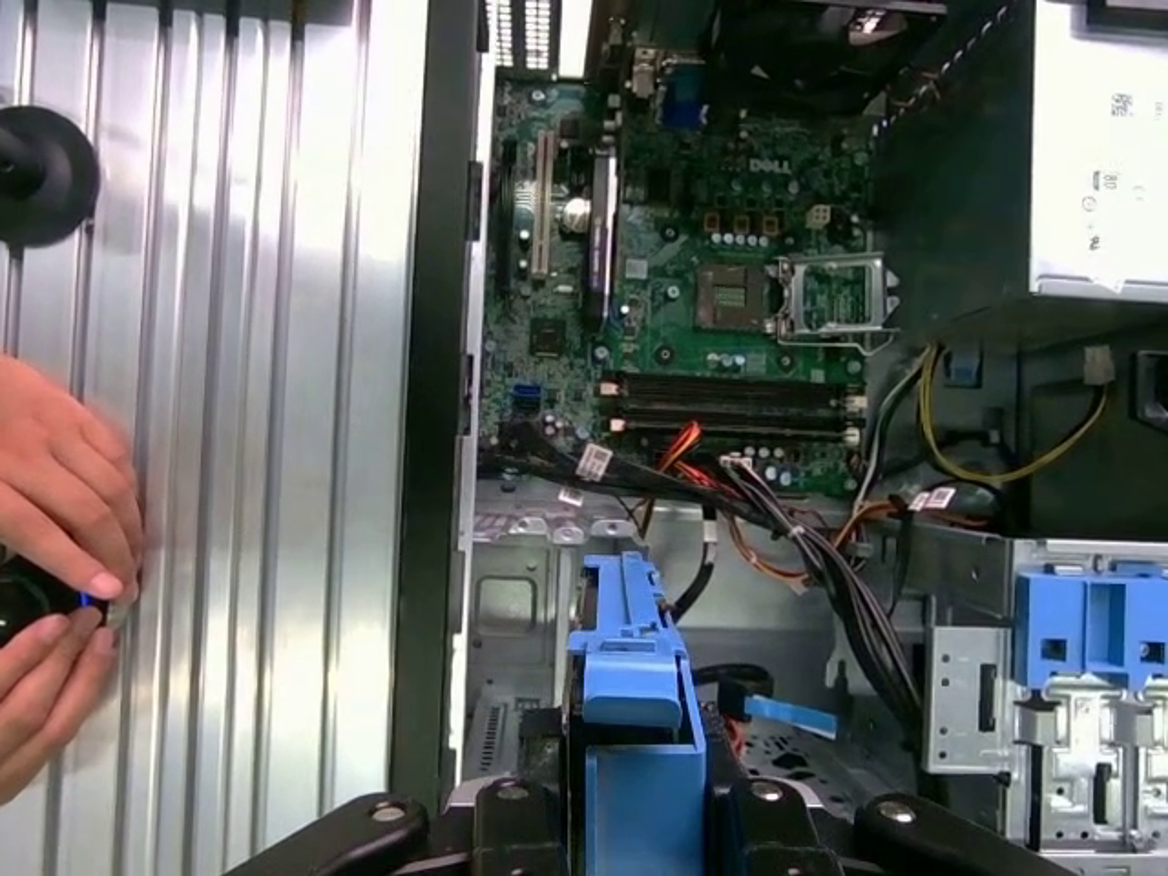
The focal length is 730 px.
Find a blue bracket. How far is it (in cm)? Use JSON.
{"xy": [643, 785], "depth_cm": 12.0}
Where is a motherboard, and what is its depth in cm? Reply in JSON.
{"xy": [679, 263], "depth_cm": 44.0}
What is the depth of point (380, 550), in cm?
44.1
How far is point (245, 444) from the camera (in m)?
0.438
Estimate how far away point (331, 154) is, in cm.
44.6
